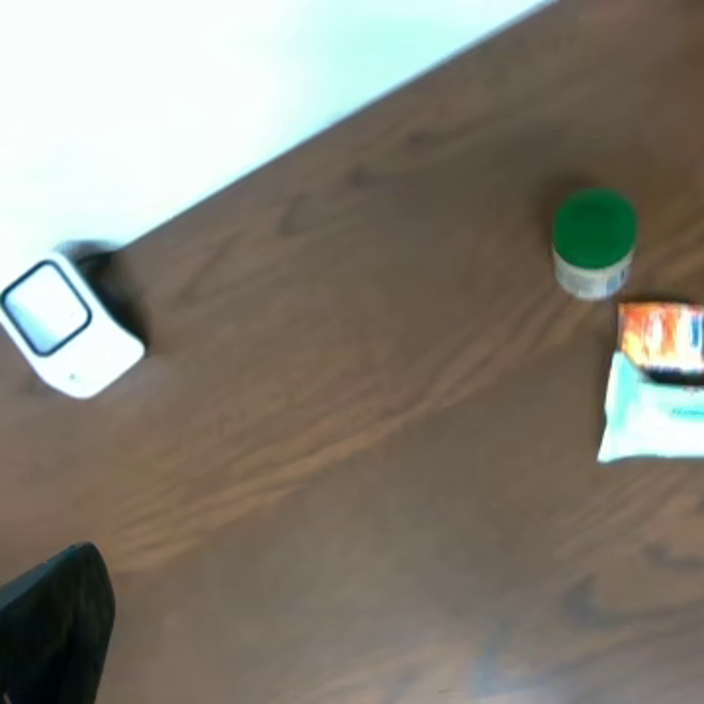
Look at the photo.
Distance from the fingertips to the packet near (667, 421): 44.8 cm.
